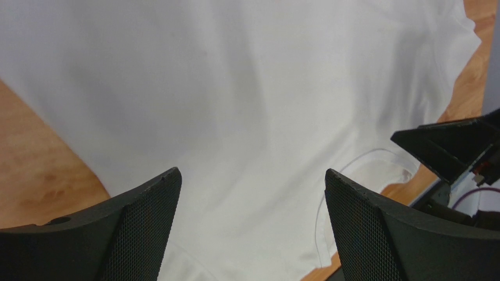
The remaining forward travel before the fingers are even with the white t-shirt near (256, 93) is 9.2 cm.
